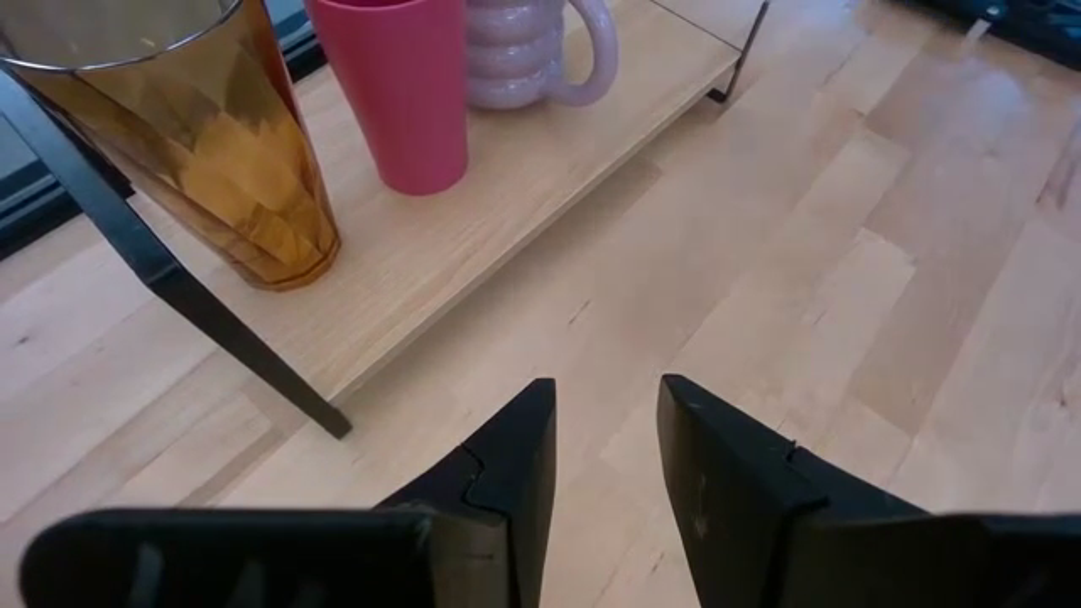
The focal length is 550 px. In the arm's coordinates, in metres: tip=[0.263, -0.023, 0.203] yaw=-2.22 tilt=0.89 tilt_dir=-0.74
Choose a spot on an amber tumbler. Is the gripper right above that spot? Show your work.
Amber tumbler: pixel (159, 73)
Going straight down, the gripper lands at: (524, 547)
Error right in the image ≈ -0.133 m
Error up in the image ≈ 0.116 m
Image right, in the arm's axes = (cos(yaw), sin(yaw)) = (cos(-2.22), sin(-2.22)) = (-0.605, -0.797)
Image up, in the arm's axes = (-sin(yaw), cos(yaw)) = (0.797, -0.605)
Move = error right × image right + error up × image up = -0.133 × (-0.605, -0.797) + 0.116 × (0.797, -0.605) = (0.173, 0.036) m
New position = tip + move = (0.263, -0.023) + (0.173, 0.036) = (0.436, 0.013) m
Length of the move = √(0.173² + 0.036²) = 0.177 m
Lined up (within 0.02 m)? 0.177 ≥ 0.02, so no
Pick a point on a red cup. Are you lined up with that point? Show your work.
Red cup: pixel (392, 41)
Going straight down, the gripper lands at: (524, 547)
Error right in the image ≈ -0.073 m
Error up in the image ≈ 0.187 m
Image right, in the arm's axes = (cos(yaw), sin(yaw)) = (cos(-2.22), sin(-2.22)) = (-0.605, -0.797)
Image up, in the arm's axes = (-sin(yaw), cos(yaw)) = (0.797, -0.605)
Move = error right × image right + error up × image up = -0.073 × (-0.605, -0.797) + 0.187 × (0.797, -0.605) = (0.193, -0.055) m
New position = tip + move = (0.263, -0.023) + (0.193, -0.055) = (0.456, -0.078) m
Length of the move = √(0.193² + (-0.055)²) = 0.201 m
Lined up (within 0.02 m)? 0.201 ≥ 0.02, so no
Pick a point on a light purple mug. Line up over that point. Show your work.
Light purple mug: pixel (500, 58)
Going straight down, the gripper lands at: (524, 547)
Error right in the image ≈ -0.026 m
Error up in the image ≈ 0.261 m
Image right, in the arm's axes = (cos(yaw), sin(yaw)) = (cos(-2.22), sin(-2.22)) = (-0.605, -0.797)
Image up, in the arm's axes = (-sin(yaw), cos(yaw)) = (0.797, -0.605)
Move = error right × image right + error up × image up = -0.026 × (-0.605, -0.797) + 0.261 × (0.797, -0.605) = (0.224, -0.137) m
New position = tip + move = (0.263, -0.023) + (0.224, -0.137) = (0.487, -0.160) m
Length of the move = √(0.224² + (-0.137)²) = 0.263 m
Already lined up (within 0.02 m)? 0.263 ≥ 0.02, so no
